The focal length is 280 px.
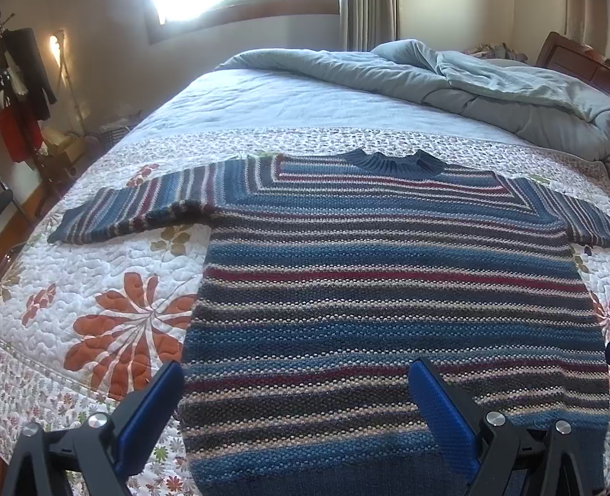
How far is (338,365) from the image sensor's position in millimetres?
214

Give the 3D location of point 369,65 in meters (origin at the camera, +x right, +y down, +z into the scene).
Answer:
(0.246, -0.704, 0.885)

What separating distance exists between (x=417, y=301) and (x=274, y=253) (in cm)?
15.8

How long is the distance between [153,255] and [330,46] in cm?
182.5

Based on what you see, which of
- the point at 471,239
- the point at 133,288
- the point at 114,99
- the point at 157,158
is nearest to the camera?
the point at 133,288

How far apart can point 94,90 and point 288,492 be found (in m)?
2.844

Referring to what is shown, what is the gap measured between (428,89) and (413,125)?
0.264 metres

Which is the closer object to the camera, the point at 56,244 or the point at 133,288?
the point at 133,288

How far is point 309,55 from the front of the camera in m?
0.993

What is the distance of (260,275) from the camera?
0.282m

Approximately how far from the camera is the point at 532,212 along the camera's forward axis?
14.08 inches

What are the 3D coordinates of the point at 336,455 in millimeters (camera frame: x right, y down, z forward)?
(25, 150, 163)

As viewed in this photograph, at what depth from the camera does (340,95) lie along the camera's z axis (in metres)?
0.876

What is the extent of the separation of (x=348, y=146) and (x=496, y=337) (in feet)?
1.496

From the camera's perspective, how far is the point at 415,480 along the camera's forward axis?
142mm

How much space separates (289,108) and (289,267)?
667mm

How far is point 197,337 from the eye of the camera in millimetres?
224

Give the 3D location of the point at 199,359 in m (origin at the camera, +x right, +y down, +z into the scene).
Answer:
(-0.089, 0.092, 0.210)

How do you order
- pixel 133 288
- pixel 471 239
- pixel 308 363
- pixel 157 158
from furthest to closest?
pixel 157 158, pixel 471 239, pixel 133 288, pixel 308 363

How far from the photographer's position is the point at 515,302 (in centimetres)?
24.6

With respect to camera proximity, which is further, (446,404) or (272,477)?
(272,477)

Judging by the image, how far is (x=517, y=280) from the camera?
0.266m

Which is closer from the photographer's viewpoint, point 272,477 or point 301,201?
point 272,477
